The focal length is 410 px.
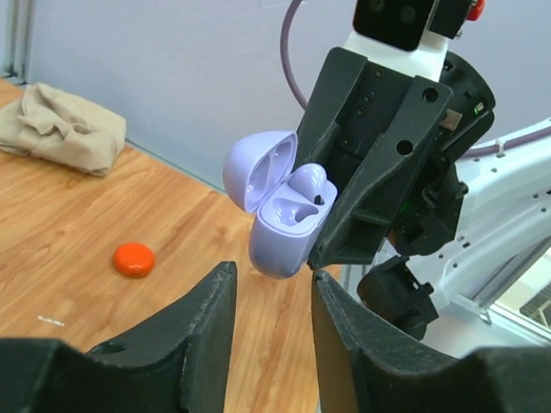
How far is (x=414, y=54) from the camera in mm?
236

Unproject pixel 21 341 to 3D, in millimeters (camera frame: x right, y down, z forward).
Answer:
(-21, 11, 34)

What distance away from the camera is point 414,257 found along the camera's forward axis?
470 millimetres

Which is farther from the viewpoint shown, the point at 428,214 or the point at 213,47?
the point at 213,47

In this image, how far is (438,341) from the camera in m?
0.656

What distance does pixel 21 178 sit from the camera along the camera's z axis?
1.816 feet

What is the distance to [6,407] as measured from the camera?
3.0cm

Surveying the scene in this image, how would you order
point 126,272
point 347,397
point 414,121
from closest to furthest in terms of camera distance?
point 347,397 → point 414,121 → point 126,272

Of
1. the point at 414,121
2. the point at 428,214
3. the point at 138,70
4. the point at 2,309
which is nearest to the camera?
the point at 414,121

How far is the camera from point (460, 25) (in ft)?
0.732

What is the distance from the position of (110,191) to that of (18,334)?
272 mm

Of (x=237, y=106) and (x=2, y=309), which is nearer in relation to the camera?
(x=2, y=309)

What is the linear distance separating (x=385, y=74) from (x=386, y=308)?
0.999ft

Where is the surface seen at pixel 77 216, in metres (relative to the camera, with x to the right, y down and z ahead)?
(-0.263, 0.013, 0.542)

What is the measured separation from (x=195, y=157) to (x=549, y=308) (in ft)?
8.019

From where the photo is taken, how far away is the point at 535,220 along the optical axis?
0.434 metres

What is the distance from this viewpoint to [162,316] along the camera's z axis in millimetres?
93

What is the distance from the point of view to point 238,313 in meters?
0.523

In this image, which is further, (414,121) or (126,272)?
(126,272)

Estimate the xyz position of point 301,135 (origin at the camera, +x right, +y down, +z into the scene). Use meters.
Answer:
(0.013, -0.035, 0.203)

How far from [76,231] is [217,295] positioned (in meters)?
0.475

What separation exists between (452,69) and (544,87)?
0.460 metres

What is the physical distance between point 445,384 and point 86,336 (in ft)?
1.449
